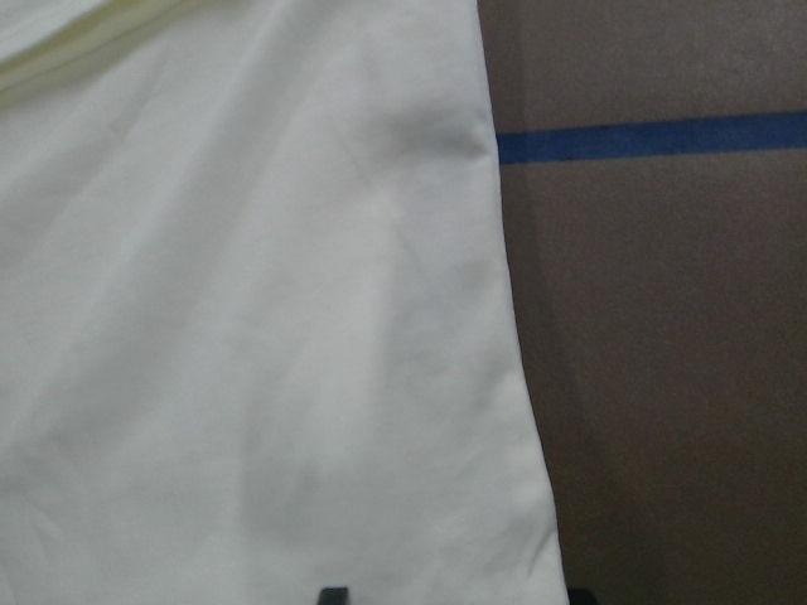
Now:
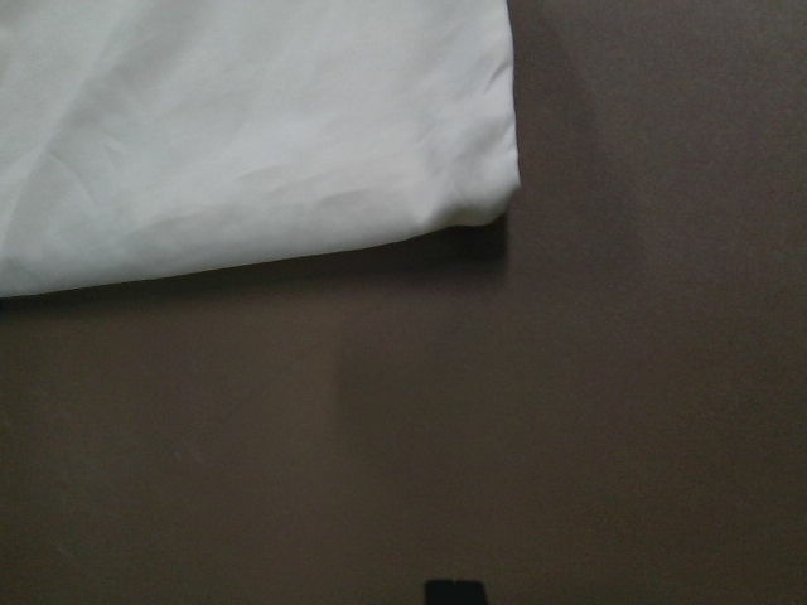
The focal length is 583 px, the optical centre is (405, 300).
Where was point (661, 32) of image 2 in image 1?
[728, 465]
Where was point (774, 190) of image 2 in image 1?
out of view
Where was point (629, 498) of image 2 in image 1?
out of view
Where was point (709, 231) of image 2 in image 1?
out of view
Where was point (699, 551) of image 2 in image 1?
out of view
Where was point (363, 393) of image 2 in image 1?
out of view
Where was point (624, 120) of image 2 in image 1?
[698, 575]
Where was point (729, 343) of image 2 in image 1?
out of view
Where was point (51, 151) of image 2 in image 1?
out of view
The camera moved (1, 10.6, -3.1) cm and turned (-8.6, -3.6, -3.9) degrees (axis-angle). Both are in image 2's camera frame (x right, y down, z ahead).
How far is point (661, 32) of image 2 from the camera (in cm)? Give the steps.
In image 1: (728, 465)
Lens distortion: small
Corrected for the turn = (728, 465) rotated by (8.6, 3.6, 3.9) degrees = (756, 401)
Shift in y = 401 - 32 = 369 px
Pixels from centre = 401 - 300 = 101 px
Depth = (focal length * move down - pixels from centre * move ahead) / shift = (583 * 10.6 - 101 * (-3.1)) / 369 = (6179.8 - (-313.1)) / 369 = 6492.9 / 369 = 17.6 cm
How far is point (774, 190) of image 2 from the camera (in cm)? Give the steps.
In image 1: out of view, so can't triangulate
Depth: about 16.1 cm
